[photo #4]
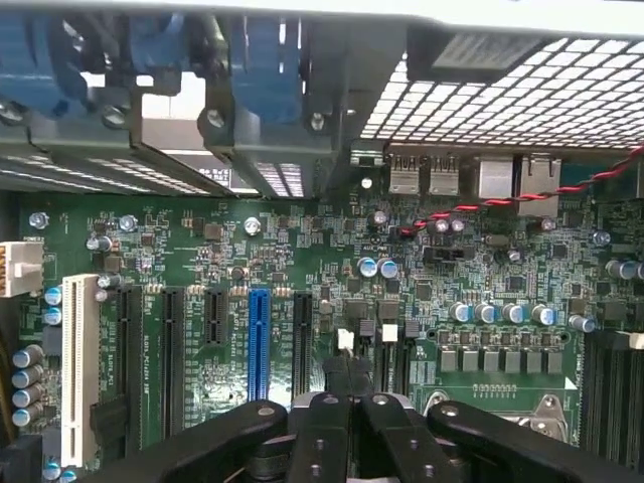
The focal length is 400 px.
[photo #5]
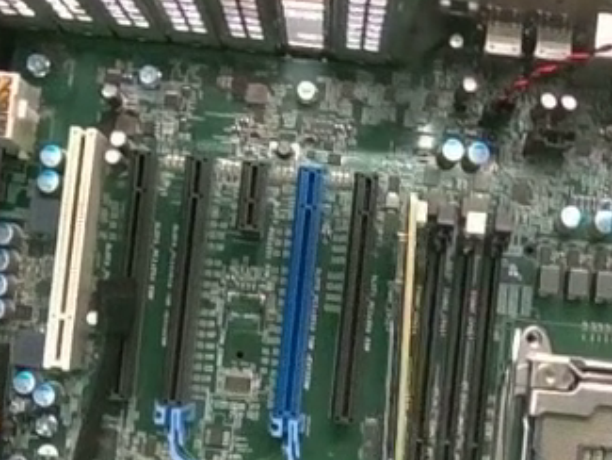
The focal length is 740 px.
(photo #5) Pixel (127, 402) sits 10.7 in from the camera.
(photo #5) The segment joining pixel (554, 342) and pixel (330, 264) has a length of 3.5 in.
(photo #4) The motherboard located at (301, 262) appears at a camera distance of 7.5 in.
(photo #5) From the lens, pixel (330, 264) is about 10.9 in away.
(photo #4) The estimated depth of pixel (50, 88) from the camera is 2.7 in.
